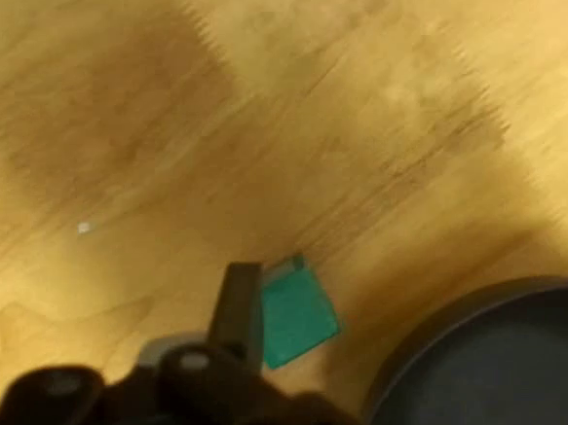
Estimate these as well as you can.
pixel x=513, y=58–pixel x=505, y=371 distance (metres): 0.140
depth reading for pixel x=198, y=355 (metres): 0.116
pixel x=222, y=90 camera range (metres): 0.299
